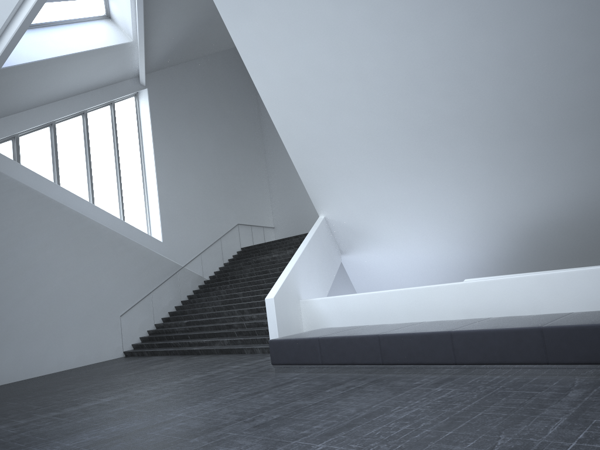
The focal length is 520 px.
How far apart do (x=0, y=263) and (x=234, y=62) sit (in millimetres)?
16150

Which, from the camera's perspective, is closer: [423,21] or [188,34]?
[423,21]

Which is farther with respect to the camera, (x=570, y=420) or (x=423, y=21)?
(x=423, y=21)

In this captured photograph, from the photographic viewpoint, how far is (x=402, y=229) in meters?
16.0

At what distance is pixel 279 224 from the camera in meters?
26.4

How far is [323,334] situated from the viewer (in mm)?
8783

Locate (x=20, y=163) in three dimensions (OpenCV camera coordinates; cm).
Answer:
(-799, -175, 1487)

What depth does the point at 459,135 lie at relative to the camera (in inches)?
460

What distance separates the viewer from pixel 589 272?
29.9 ft

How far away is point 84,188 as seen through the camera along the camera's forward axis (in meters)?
16.9

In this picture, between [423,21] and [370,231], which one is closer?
[423,21]

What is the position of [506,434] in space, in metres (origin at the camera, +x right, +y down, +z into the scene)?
(1.66, 1.69, 4.18)

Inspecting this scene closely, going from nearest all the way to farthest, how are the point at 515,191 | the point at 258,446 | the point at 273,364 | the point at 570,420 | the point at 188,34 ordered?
the point at 570,420 < the point at 258,446 < the point at 273,364 < the point at 515,191 < the point at 188,34

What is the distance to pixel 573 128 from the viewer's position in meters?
10.1

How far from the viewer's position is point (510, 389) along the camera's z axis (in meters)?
5.65

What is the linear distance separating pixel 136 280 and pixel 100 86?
6.57 m

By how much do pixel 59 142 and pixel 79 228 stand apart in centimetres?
293

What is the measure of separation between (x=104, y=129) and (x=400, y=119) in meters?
10.9

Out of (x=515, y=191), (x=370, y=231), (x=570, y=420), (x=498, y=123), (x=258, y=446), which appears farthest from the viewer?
(x=370, y=231)

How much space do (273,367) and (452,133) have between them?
658cm

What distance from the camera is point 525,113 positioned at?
10.4 meters

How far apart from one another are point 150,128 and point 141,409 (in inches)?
552

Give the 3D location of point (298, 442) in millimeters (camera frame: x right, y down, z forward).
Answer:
(-13, 1971, 4718)
